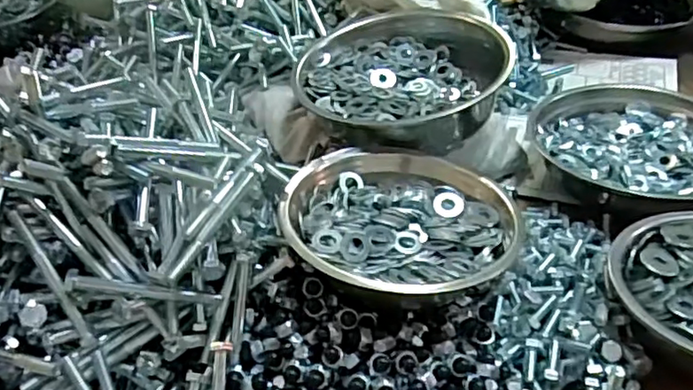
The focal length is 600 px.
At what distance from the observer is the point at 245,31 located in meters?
0.734

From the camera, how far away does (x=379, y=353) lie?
42.4 cm

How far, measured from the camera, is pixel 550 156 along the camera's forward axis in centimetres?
63.4

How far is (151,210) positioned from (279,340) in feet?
0.438

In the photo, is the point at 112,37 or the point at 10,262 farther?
the point at 112,37

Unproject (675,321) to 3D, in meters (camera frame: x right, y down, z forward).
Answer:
(0.241, 0.092, 0.440)

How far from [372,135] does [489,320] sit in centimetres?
22.0

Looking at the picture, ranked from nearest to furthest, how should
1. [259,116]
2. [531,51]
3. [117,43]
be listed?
[259,116] < [117,43] < [531,51]

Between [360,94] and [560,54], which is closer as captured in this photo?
[360,94]

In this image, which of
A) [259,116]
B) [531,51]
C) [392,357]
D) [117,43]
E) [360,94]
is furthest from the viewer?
[531,51]

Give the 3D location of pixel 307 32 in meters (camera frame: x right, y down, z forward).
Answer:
(-0.049, -0.209, 0.772)

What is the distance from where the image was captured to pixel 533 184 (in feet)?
2.245

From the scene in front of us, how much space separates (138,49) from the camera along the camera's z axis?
758 millimetres

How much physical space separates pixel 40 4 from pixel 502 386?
2.878 ft

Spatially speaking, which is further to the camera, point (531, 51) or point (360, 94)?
point (531, 51)

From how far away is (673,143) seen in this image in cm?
65.4

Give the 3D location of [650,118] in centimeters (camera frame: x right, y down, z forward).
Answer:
(35.4, -8.9, 70.1)

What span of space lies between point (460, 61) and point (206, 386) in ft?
1.494

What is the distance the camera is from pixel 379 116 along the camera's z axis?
1.913 feet

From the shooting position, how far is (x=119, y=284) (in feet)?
1.396

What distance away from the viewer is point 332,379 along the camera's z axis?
0.418 m

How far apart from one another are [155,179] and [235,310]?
0.370ft

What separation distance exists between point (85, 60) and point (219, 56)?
0.636 feet
